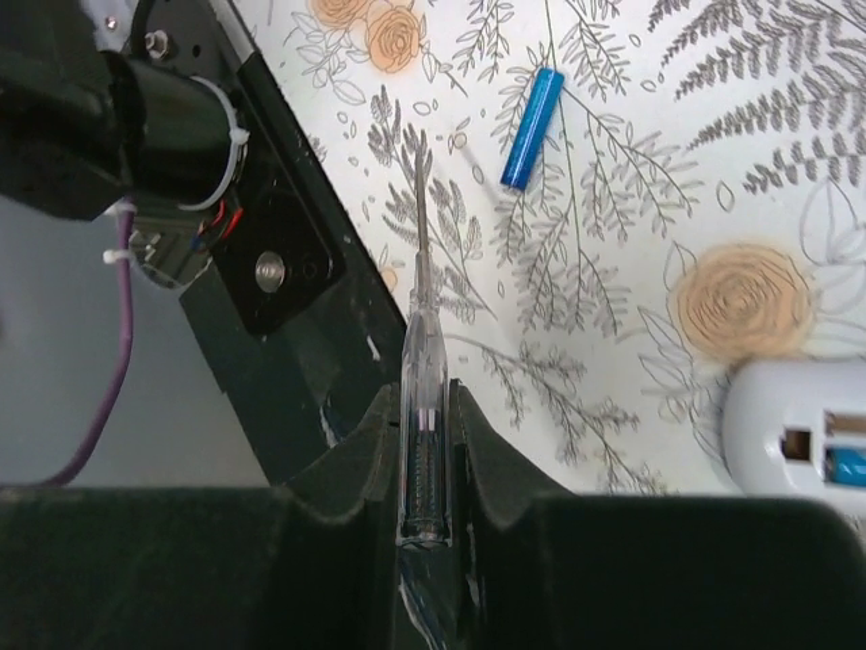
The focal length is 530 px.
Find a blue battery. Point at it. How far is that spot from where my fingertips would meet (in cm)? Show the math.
Where the fingertips would meet: pixel (428, 399), depth ≈ 14.9 cm
Blue battery: pixel (548, 80), depth ≈ 19.3 cm
Forward = object depth - fingertip depth = 19.3 - 14.9 = 4.4 cm
Right of the fingertips ≈ 4.3 cm
Down from the fingertips ≈ -11.0 cm
Distance = √(forward² + right² + down²) = √(4.4² + 4.3² + (-11.0)²) = 12.6 cm
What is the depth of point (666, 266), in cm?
18.3
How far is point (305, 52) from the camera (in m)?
0.25
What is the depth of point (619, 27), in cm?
18.4
